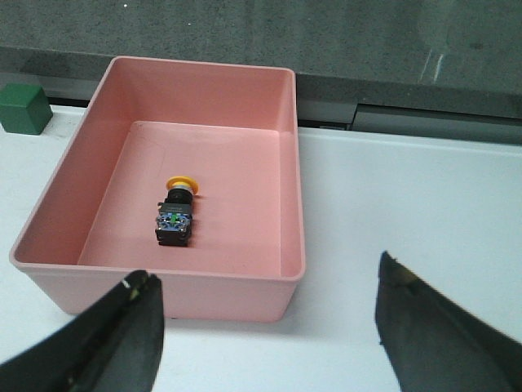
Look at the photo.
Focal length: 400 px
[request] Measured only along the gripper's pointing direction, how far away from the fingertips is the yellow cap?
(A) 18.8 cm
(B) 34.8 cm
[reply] B
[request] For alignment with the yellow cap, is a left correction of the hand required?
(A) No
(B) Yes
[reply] B
